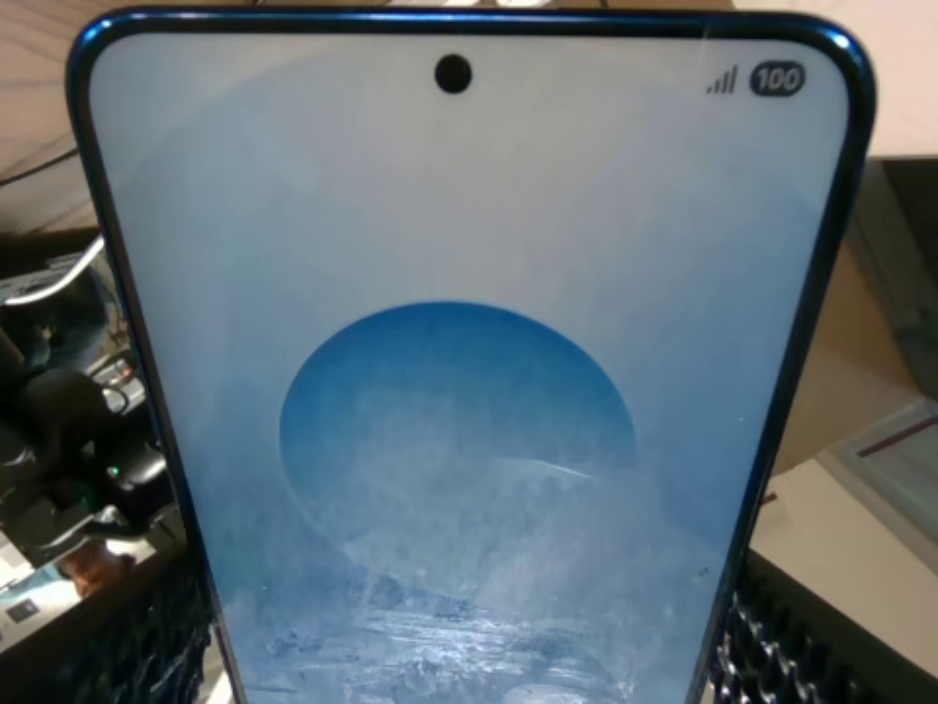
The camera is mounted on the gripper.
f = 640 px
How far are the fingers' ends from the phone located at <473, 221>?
0.056 metres
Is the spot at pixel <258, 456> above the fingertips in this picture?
yes
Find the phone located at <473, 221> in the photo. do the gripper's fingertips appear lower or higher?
lower
